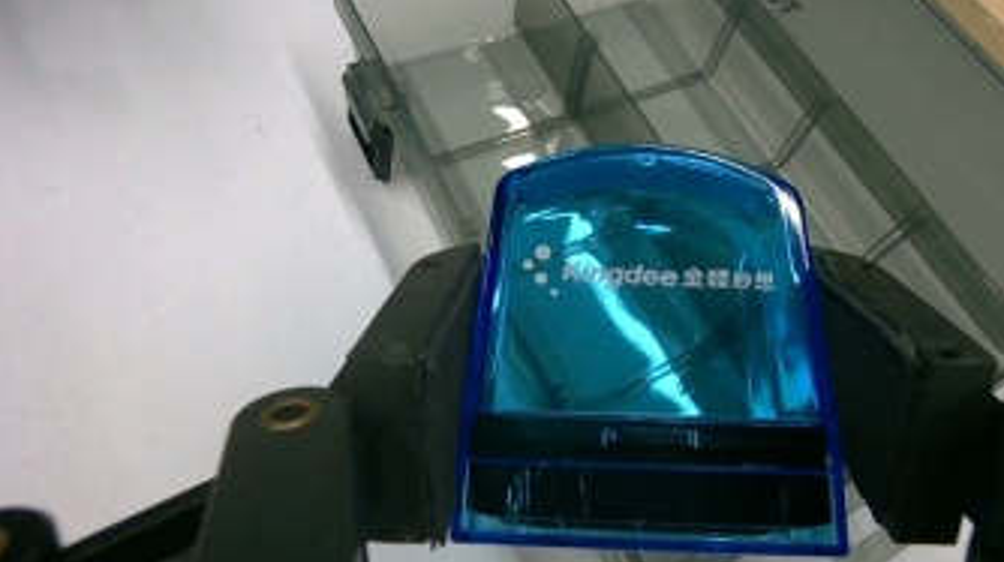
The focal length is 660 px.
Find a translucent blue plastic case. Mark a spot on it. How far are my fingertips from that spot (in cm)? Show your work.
Where the fingertips would meet: pixel (636, 295), depth: about 11.2 cm
Translucent blue plastic case: pixel (650, 437), depth: about 7.3 cm
Ahead = object depth - fingertip depth = 7.3 - 11.2 = -3.9 cm
Right of the fingertips: about -0.1 cm
Down from the fingertips: about 1.4 cm
Total distance = sqrt(ahead^2 + right^2 + down^2) = sqrt((-3.9)^2 + (-0.1)^2 + 1.4^2) = 4.1 cm
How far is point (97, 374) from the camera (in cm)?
17.5
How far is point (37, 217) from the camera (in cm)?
19.1
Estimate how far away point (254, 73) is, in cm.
22.8
